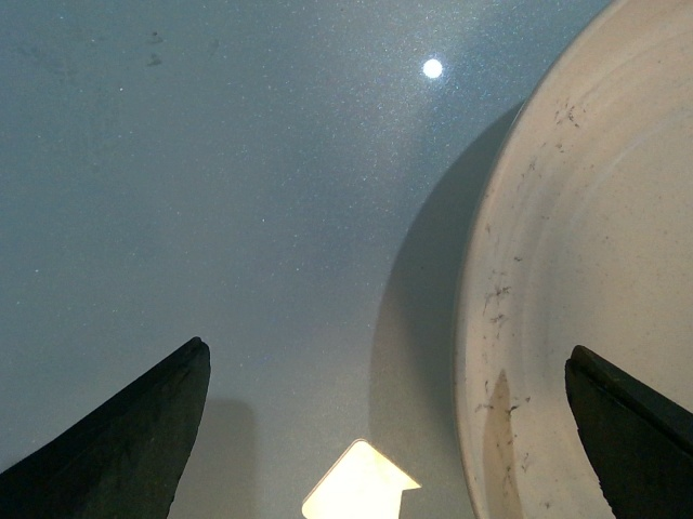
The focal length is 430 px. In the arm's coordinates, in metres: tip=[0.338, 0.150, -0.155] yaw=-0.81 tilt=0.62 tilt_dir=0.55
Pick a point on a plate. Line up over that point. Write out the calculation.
Plate: at (585, 271)
Where the gripper would land: (358, 343)
Gap right in the image ≈ 0.065 m
Gap up in the image ≈ 0.024 m
Image right, in the arm's axes = (cos(yaw), sin(yaw)) = (cos(-0.81), sin(-0.81)) = (0.689, -0.724)
Image up, in the arm's axes = (-sin(yaw), cos(yaw)) = (0.724, 0.689)
Move = gap right × image right + gap up × image up = 0.065 × (0.689, -0.724) + 0.024 × (0.724, 0.689) = (0.062, -0.031) m
Goal = tip + move = (0.338, 0.150) + (0.062, -0.031) = (0.400, 0.119) m
Length of the move = √(0.062² + (-0.031)²) = 0.069 m
Already lined up (within 0.02 m)? 0.069 ≥ 0.02, so no
